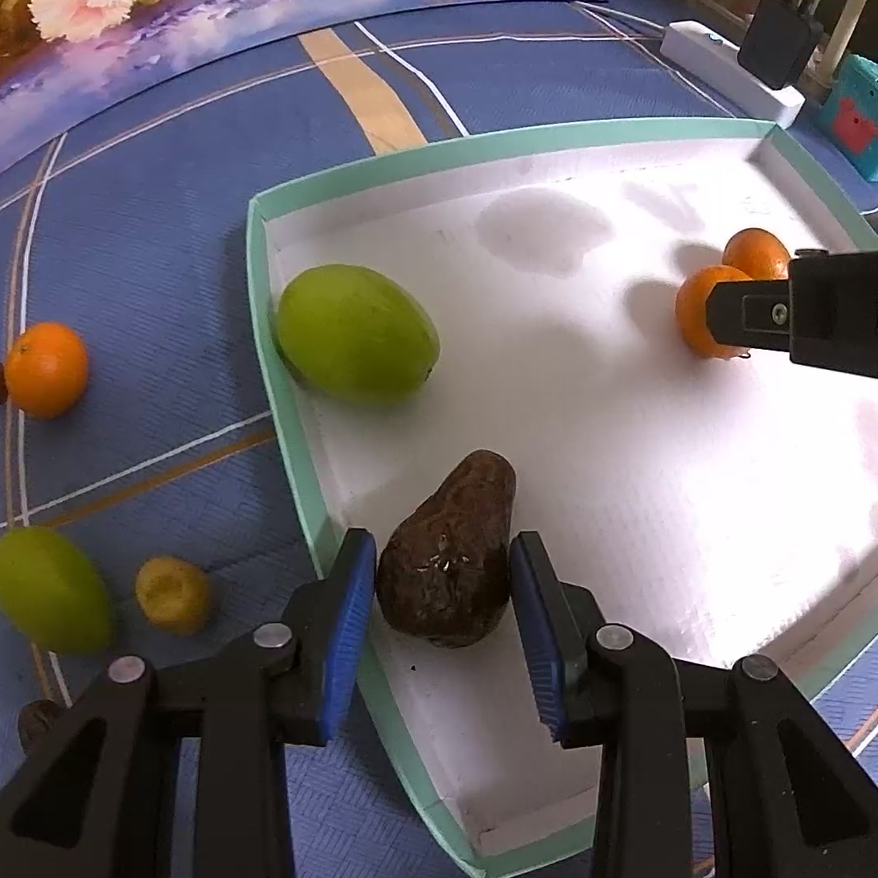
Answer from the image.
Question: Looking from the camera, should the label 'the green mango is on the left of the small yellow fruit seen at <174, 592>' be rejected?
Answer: yes

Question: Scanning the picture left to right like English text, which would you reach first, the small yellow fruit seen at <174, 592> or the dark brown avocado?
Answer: the small yellow fruit

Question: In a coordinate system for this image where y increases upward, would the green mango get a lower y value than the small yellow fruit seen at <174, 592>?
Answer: no

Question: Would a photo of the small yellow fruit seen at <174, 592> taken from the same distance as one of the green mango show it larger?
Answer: no

